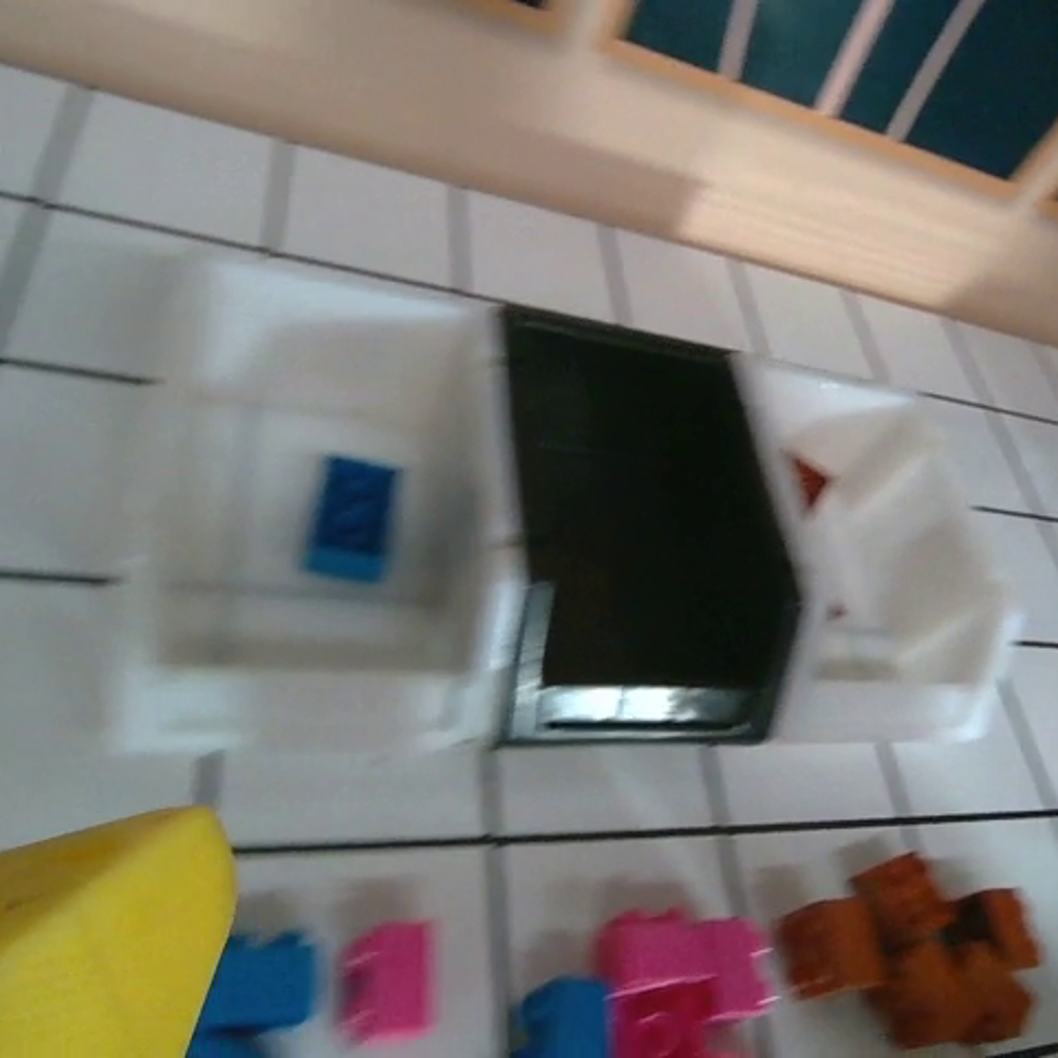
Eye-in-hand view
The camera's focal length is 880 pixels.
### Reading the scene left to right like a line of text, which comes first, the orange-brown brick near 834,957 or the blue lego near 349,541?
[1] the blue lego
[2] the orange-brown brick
[1]

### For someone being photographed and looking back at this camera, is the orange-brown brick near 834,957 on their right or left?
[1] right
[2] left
[2]

